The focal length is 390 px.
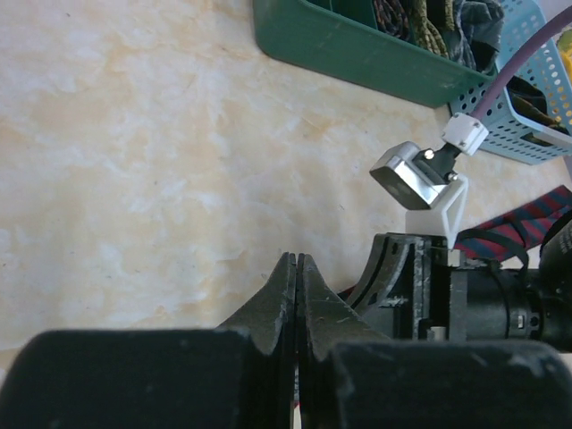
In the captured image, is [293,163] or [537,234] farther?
[537,234]

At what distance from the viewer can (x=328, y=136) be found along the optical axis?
16.35 inches

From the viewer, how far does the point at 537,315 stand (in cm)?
22.8

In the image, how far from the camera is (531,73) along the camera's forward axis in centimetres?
62.9

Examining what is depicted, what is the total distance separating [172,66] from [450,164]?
25.8 centimetres

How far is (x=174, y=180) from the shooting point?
1.039ft

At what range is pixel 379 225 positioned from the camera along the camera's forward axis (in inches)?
16.06

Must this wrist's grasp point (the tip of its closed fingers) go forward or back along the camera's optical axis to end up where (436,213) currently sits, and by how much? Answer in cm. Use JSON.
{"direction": "forward", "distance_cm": 8.4}

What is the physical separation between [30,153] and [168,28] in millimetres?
174

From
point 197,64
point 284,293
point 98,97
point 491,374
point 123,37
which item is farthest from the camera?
point 197,64

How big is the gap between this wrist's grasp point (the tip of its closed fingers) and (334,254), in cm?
22.3

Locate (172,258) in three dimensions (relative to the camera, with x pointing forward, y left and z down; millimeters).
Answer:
(295, 86, 34)

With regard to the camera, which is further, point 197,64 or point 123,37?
point 197,64

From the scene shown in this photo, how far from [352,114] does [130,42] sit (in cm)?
24.1

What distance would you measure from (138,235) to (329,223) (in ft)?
0.58

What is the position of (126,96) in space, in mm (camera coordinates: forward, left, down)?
(321, 132, -98)

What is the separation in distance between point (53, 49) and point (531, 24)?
712 mm

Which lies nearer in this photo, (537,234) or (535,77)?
(537,234)

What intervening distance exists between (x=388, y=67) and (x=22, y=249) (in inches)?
15.23

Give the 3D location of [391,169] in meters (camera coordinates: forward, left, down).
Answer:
(0.236, -0.065, -0.028)

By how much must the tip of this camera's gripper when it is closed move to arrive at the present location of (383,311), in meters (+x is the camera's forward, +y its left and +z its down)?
(0.077, -0.054, 0.038)

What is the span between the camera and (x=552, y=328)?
0.23m

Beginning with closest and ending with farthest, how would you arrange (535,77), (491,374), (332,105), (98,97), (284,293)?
(491,374), (284,293), (98,97), (332,105), (535,77)

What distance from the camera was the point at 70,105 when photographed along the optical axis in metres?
0.30

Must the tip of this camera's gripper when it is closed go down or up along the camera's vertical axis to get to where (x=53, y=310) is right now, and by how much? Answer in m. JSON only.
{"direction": "down", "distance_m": 0.042}

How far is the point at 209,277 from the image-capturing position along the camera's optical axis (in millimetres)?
303

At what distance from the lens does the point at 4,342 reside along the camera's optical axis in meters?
0.23
